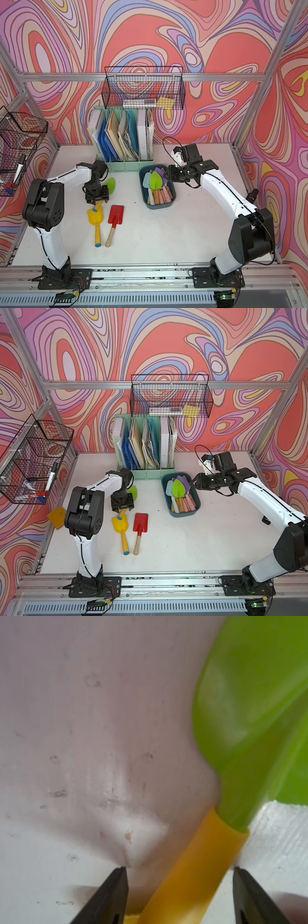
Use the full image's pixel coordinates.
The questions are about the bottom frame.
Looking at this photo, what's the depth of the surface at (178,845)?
Seen from the camera, the surface at (178,845) lies at a depth of 9.3 cm.
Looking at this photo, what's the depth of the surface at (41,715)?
Seen from the camera, the surface at (41,715) lies at a depth of 7.3 cm.
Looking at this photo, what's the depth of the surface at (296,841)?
Seen from the camera, the surface at (296,841) lies at a depth of 8.2 cm.
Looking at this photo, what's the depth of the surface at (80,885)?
Seen from the camera, the surface at (80,885) lies at a depth of 11.9 cm.
